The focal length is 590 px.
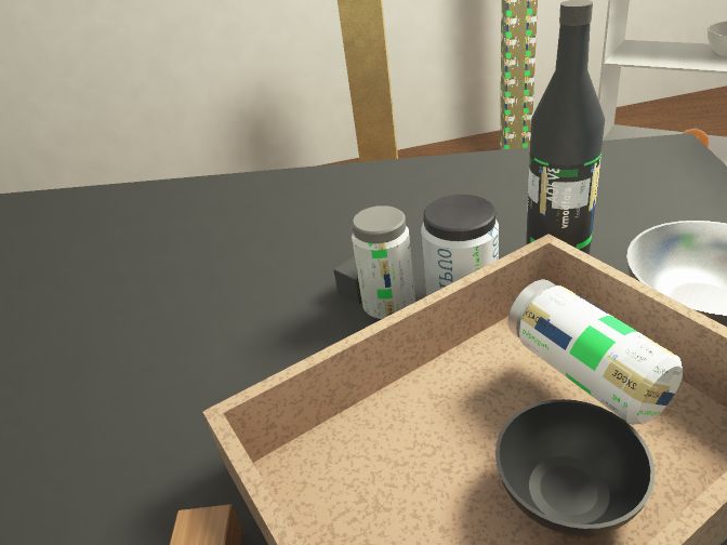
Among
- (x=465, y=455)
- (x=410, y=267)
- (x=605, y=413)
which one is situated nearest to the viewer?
(x=605, y=413)

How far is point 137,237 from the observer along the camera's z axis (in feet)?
2.98

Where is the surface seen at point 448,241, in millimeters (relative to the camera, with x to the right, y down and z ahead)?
(86, -31, 595)

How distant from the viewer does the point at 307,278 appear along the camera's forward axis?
30.05 inches

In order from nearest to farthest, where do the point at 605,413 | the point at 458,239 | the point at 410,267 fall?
the point at 605,413
the point at 458,239
the point at 410,267

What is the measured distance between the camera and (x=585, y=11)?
54.3 centimetres

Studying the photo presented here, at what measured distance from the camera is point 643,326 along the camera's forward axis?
0.56m

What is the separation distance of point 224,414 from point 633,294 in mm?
389

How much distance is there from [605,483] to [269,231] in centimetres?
57.3

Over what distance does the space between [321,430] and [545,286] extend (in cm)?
24.7

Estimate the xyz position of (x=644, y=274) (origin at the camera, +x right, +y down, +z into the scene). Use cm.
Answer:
(31.8, 0.2, 65.2)

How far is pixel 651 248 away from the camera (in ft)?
2.19

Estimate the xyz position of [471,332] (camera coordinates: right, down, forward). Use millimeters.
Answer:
(115, 64, 625)

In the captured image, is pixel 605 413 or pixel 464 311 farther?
pixel 464 311

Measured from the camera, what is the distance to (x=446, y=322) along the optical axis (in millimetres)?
595

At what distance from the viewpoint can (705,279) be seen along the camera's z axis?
0.65m

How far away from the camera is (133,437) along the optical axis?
22.94 inches

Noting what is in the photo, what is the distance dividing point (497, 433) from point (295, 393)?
18.3 centimetres

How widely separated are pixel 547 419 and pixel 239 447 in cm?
25.3

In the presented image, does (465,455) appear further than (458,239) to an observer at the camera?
No

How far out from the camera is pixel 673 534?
35.5 cm

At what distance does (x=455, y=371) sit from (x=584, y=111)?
29.2cm
